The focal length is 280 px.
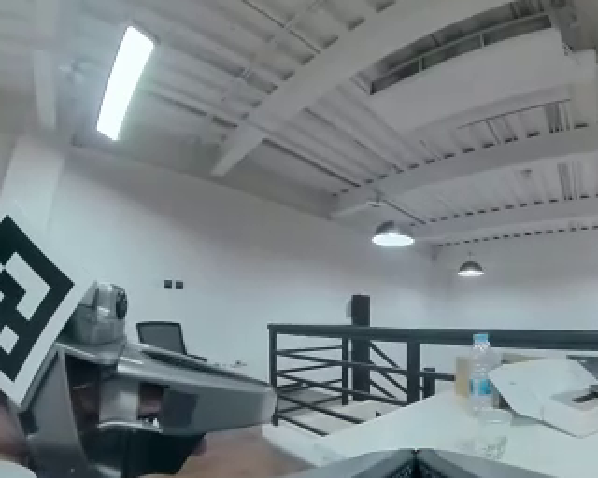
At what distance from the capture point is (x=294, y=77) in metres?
2.392

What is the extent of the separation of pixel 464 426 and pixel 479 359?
0.180 meters

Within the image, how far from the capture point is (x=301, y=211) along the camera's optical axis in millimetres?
4552

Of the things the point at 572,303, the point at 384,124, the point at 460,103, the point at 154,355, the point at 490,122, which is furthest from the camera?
the point at 572,303

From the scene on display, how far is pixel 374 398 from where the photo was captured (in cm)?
139.2

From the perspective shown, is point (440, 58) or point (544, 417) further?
point (440, 58)

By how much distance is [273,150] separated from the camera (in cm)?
375.1

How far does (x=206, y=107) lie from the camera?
2894 millimetres

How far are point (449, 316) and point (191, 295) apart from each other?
5.086m

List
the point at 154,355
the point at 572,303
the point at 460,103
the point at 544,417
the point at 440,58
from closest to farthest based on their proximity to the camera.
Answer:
the point at 154,355, the point at 544,417, the point at 440,58, the point at 460,103, the point at 572,303

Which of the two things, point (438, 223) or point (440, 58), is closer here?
point (440, 58)

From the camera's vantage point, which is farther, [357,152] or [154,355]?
[357,152]

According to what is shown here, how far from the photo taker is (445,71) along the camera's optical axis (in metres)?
1.690

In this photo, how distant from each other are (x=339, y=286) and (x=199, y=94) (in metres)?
3.246

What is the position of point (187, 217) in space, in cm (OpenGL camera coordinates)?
(-134.2, 28.2, -366.8)

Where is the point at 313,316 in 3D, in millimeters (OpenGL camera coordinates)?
(176, -1161, -4281)

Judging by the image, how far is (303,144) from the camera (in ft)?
11.668

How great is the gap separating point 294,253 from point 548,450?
4.117 meters

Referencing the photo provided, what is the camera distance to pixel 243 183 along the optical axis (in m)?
4.104

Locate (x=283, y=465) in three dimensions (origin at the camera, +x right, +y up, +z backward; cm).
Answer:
(-25.6, -165.4, -177.6)

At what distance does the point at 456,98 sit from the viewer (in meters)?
1.862

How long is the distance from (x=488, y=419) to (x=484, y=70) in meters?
2.093

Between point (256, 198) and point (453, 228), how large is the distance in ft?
11.339
